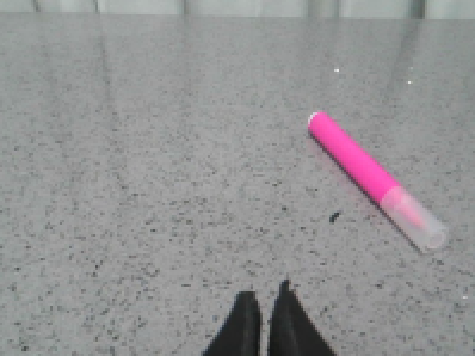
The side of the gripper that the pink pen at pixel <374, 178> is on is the right.
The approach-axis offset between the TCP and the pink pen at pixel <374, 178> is 0.13 m.
